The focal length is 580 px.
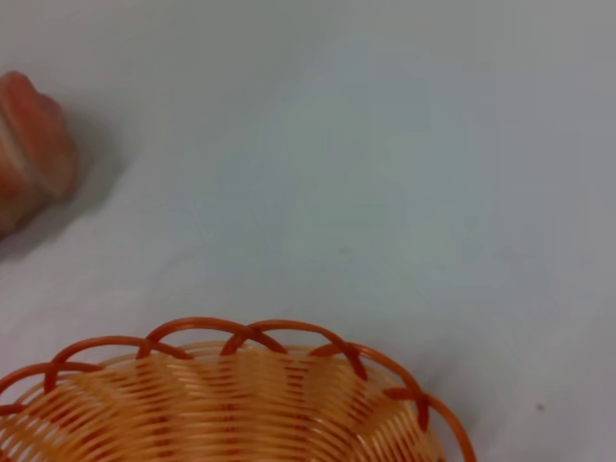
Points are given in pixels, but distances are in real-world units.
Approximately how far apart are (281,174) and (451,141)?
77 mm

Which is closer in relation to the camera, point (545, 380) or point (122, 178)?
point (545, 380)

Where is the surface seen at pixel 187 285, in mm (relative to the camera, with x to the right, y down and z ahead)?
(-54, 23, 248)

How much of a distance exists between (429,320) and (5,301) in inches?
7.12

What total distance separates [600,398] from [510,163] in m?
0.10

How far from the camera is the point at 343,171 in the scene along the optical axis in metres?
0.26

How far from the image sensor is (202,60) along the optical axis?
29.1 cm

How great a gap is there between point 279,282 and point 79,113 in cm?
13.5

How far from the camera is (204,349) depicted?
0.752 feet

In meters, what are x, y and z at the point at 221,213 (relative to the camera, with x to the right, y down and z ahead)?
(-0.041, -0.009, 0.259)

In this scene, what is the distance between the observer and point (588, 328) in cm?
22.6

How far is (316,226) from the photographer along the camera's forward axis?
0.827 ft

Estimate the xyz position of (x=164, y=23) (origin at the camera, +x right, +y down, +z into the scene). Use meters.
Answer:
(-0.077, -0.107, 0.300)

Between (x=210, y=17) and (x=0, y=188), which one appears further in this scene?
(x=210, y=17)

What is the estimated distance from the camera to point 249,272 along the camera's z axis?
24.8 cm

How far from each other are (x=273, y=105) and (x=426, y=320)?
12.4 centimetres

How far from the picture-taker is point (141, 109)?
0.28 metres

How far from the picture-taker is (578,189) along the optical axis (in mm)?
246

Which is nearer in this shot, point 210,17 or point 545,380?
point 545,380

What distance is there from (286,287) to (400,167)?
7.3cm

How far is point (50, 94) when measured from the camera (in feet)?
0.96
